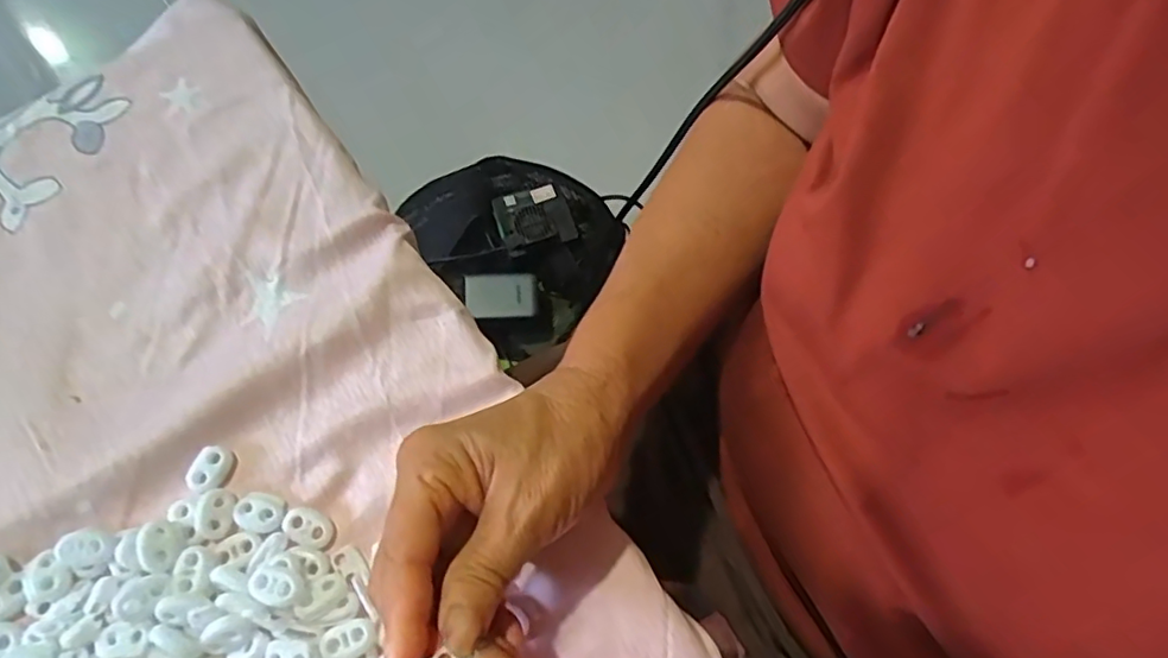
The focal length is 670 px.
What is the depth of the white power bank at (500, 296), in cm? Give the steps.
Edges: (464, 297), (536, 295)
True span: about 7.3 cm
Span in pixels = sqrt((536 - 464)^2 + (297 - 295)^2) = 72 px
Depth = focal length * true span / span in pixels = 670 * 7.3 / 72 = 67.9 cm
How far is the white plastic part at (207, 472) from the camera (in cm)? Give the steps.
Edges: (226, 448), (195, 493)
True span: about 2.5 cm
Span in pixels = sqrt((226 - 195)^2 + (493 - 448)^2) = 55 px
Depth = focal length * true span / span in pixels = 670 * 2.5 / 55 = 30.5 cm
